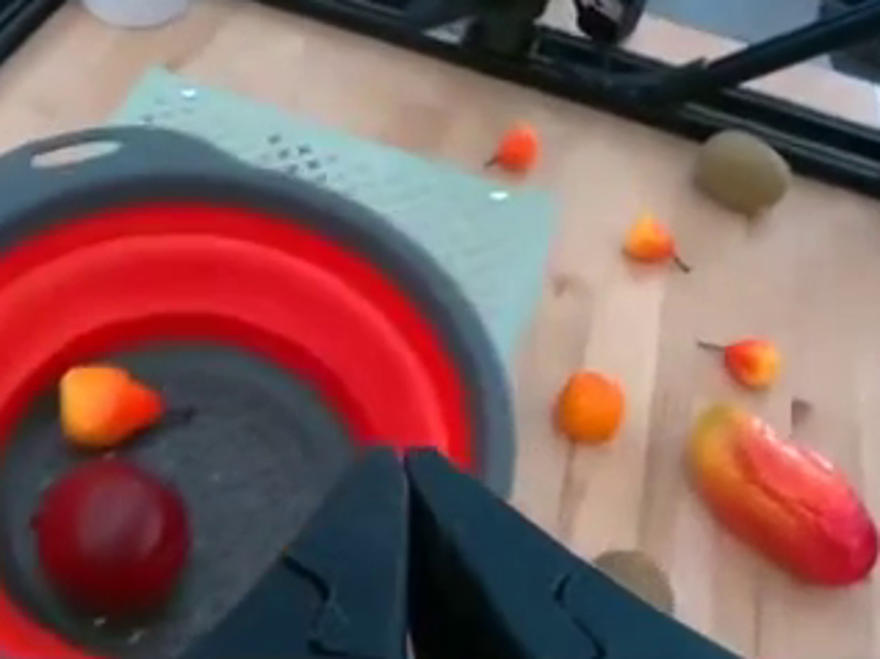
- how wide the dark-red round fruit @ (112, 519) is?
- about 0.048 m
